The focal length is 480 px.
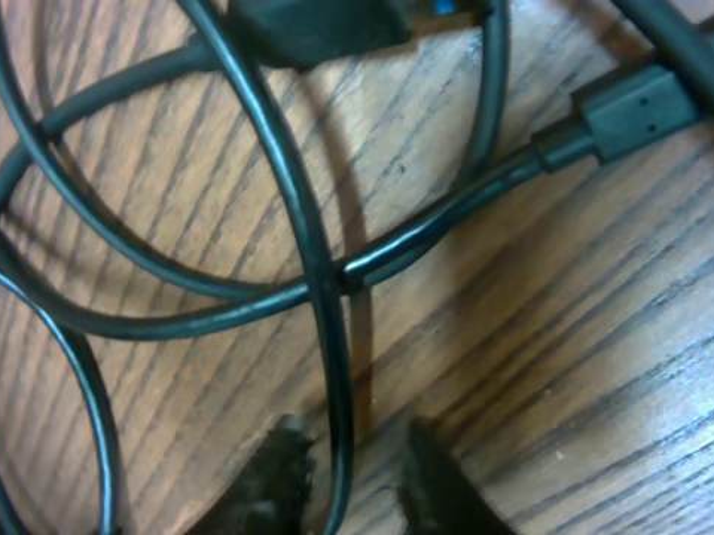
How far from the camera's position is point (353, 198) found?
87 millimetres

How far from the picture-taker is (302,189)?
0.084 metres

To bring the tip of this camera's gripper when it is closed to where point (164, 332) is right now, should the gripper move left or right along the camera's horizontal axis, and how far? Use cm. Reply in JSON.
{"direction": "left", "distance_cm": 4.0}

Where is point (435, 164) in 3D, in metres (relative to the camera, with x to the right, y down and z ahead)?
(0.013, -0.017, 0.081)

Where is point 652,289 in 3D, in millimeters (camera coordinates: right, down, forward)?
(46, 3, 75)

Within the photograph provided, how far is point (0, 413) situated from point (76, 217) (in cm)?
7.5

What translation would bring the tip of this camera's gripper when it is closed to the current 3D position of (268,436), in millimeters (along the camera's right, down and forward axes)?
(-21, 4, 14)

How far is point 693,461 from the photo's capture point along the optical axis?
0.079 metres

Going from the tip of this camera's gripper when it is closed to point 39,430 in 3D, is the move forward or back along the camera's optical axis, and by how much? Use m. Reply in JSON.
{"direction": "forward", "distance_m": 0.043}

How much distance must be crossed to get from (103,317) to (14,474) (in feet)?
0.278

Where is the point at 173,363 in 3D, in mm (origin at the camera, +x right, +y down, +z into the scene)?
(-43, 22, 113)

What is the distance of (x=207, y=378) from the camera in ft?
0.363

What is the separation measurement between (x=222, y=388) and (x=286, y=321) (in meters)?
0.025

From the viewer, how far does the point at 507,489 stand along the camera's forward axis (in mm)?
92

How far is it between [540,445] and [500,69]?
0.215 ft

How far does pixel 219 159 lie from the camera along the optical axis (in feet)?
0.310

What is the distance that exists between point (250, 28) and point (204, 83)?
0.79 inches

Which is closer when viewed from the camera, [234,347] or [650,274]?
[650,274]

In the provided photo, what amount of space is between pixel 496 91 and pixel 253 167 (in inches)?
1.81

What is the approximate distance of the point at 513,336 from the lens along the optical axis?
0.276 feet

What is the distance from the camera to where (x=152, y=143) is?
0.099m

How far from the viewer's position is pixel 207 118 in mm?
93

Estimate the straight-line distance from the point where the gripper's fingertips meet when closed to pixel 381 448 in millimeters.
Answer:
7

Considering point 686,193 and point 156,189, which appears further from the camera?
point 156,189
